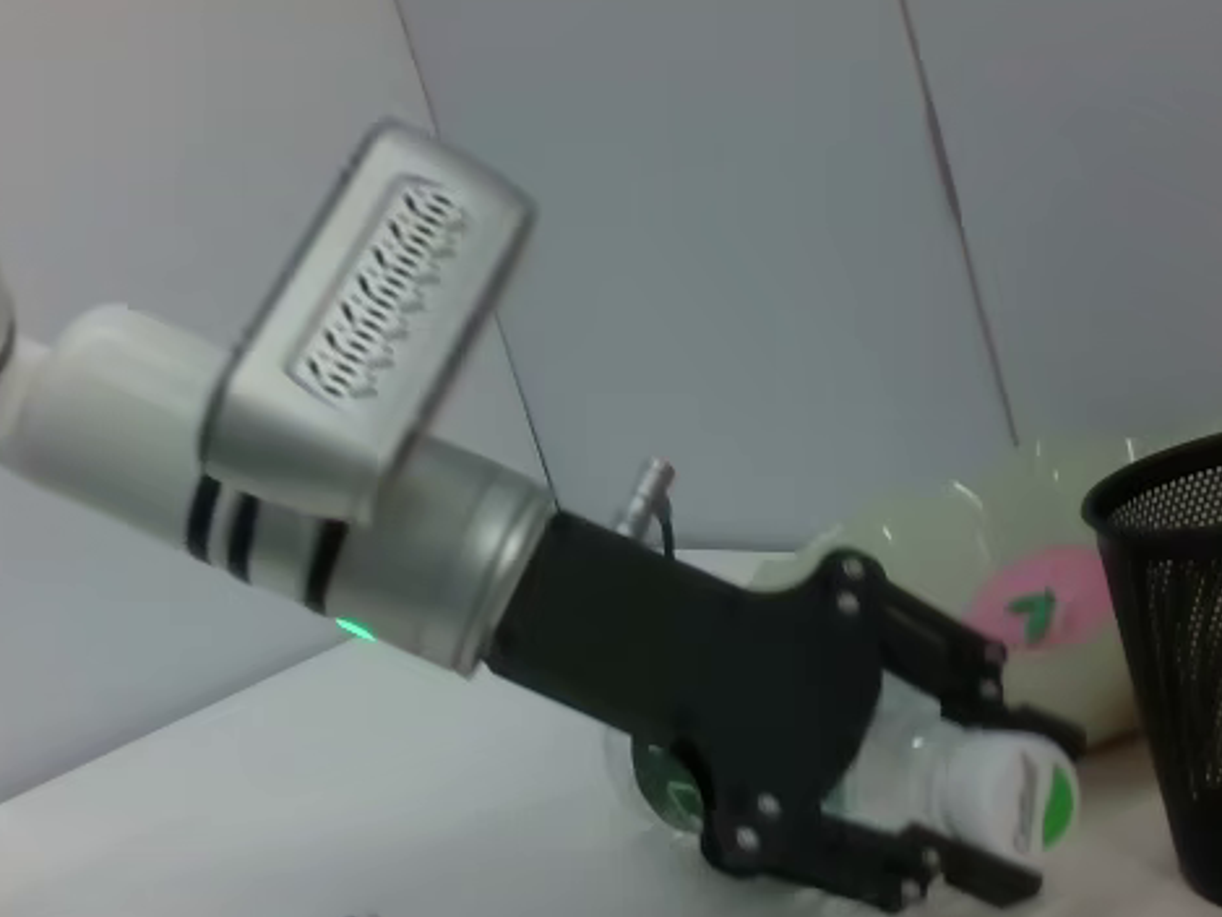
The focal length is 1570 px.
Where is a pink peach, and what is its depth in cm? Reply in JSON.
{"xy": [1035, 603], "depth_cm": 50.0}
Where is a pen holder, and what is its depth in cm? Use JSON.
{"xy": [1215, 676], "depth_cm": 37.5}
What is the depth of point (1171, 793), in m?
0.41
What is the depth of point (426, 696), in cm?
80.2
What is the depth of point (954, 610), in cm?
62.0
